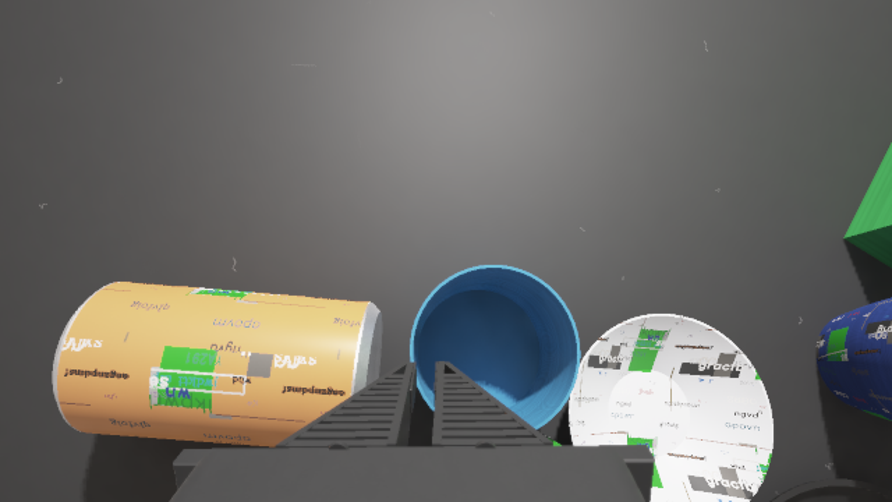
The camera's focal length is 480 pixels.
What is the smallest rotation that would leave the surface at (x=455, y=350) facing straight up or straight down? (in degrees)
0 deg
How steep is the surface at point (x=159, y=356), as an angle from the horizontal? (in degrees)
4 deg
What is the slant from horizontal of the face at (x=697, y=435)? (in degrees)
39 deg
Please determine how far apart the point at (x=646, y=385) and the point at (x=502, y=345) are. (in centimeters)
8cm
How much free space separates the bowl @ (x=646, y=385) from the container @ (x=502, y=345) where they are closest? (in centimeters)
1cm
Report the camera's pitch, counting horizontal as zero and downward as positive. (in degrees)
77 deg
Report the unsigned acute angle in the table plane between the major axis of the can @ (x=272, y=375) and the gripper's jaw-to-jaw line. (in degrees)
5 deg
